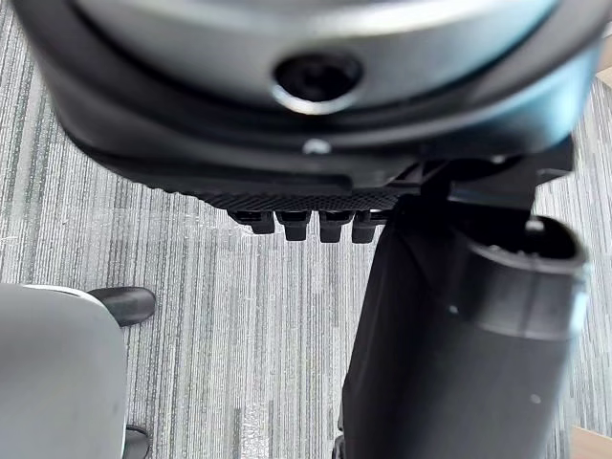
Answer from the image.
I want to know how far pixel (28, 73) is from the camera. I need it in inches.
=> Estimated at 19.7 in.
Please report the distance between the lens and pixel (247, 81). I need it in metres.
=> I'd say 0.043 m.
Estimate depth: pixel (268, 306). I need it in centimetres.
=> About 60.7 cm from the camera.
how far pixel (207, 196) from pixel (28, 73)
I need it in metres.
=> About 0.719 m.
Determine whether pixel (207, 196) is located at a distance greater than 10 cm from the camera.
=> no
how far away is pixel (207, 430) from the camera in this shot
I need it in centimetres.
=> Depth: 55.6 cm.
